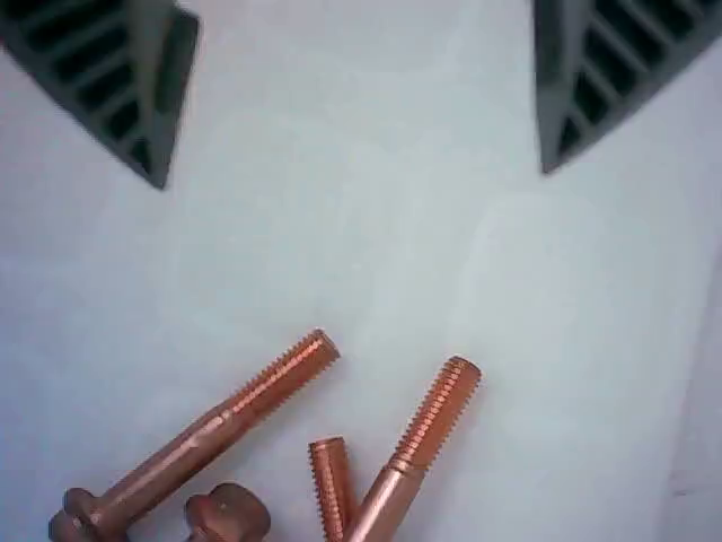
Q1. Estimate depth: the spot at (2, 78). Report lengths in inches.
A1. 8.6

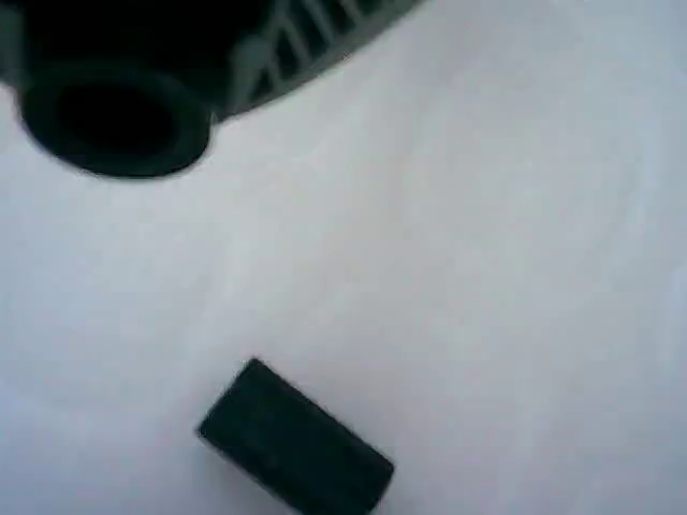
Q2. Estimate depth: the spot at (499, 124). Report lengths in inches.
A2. 8.6

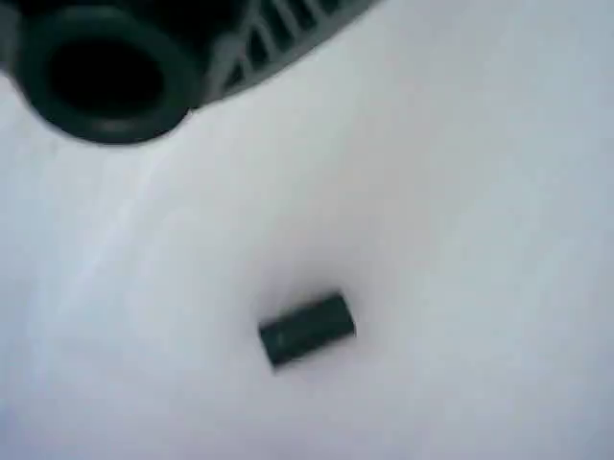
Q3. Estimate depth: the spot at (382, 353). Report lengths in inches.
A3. 12.7

